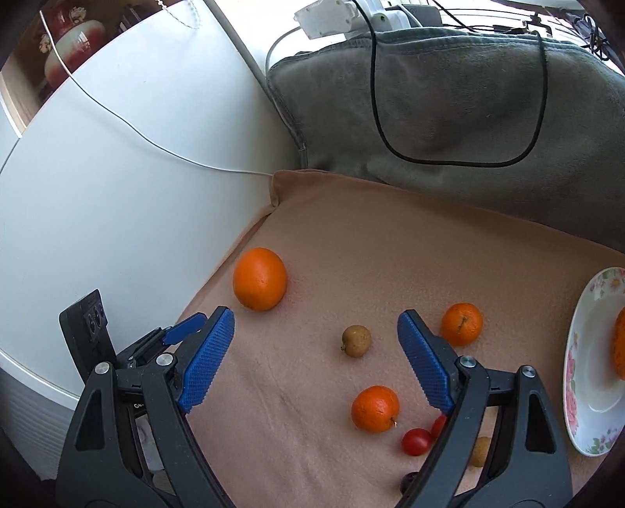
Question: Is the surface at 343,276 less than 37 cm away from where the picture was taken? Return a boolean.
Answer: True

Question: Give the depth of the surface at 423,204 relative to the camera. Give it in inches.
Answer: 10.5 in

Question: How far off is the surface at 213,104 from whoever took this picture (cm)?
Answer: 27.1 cm

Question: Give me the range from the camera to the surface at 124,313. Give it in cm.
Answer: 25.6 cm

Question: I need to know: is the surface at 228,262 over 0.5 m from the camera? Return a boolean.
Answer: False

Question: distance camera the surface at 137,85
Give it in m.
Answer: 0.184 m

